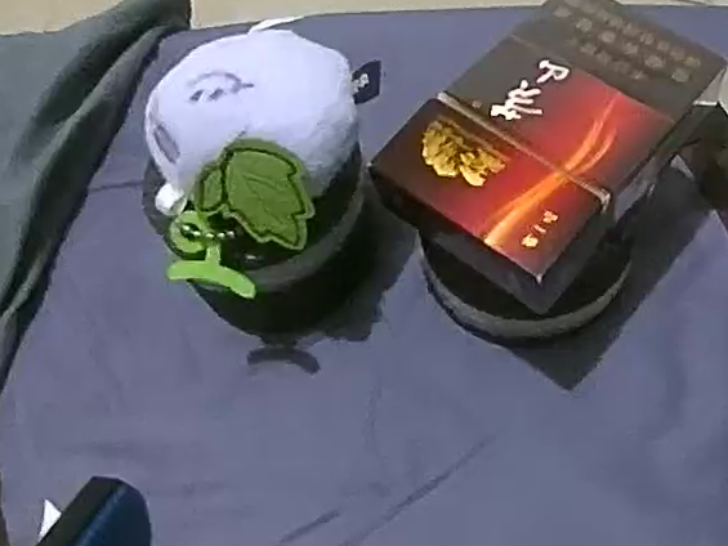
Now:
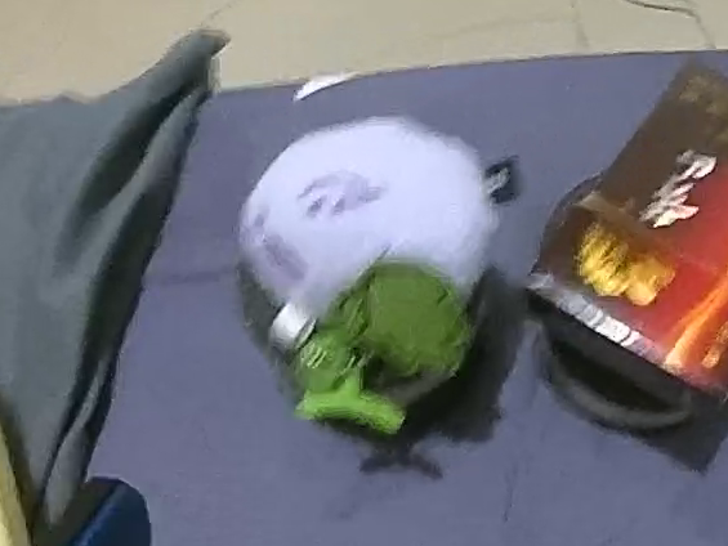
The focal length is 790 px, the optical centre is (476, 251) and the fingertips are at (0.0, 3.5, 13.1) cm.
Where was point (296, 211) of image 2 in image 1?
[181, 100]
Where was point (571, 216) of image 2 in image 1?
[422, 112]
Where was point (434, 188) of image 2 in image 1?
[298, 81]
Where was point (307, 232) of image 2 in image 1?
[184, 116]
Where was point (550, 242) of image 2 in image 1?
[400, 134]
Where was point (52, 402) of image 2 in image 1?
out of view
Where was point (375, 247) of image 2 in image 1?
[236, 128]
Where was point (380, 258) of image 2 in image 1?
[239, 137]
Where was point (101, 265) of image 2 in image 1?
[47, 168]
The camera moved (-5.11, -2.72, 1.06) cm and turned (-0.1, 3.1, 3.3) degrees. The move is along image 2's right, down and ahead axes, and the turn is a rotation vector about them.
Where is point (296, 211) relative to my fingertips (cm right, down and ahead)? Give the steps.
In image 1: (181, 100)
Lens distortion: too large to triangulate
Depth ≈ 18.9 cm
Right of the camera = (x - centre x) × depth / focal length = (296 - 476) × 18.9 / 790 = -4.3 cm
Down from the camera = (y - centre y) × depth / focal length = (211 - 251) × 18.9 / 790 = -1.0 cm
From the fingertips = (right, down, depth) - fingertips = (-4.3, -1.0, 18.9) - (0.0, 3.5, 13.1) = (-4.3, -4.5, 5.8) cm
Between the fingers? no
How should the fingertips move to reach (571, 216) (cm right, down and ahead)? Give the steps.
In image 1: (422, 112)
Lens distortion: small
With the camera's turn undone = (422, 112) rotated by (0.1, -3.1, -3.3) degrees = (371, 114)
Disparity in x = 371 - 571 = -200 px
Pixels from centre = 371 - 476 = -105 px
Depth = (focal length × move right - pixels from centre × move ahead) / disparity = (790 × (-5.11) - (-105) × 1.06) / (-200) = (-4036.9 - (-111.3)) / (-200) = -3925.6 / (-200) = 19.6 cm
Right of the camera = (x - centre x) × depth / focal length = (571 - 476) × 19.6 / 790 = 2.4 cm
Down from the camera = (y - centre y) × depth / focal length = (216 - 251) × 19.6 / 790 = -0.9 cm
From the fingertips = (right, down, depth) - fingertips = (2.4, -0.9, 19.6) - (0.0, 3.5, 13.1) = (2.4, -4.4, 6.5) cm
Between the fingers? no
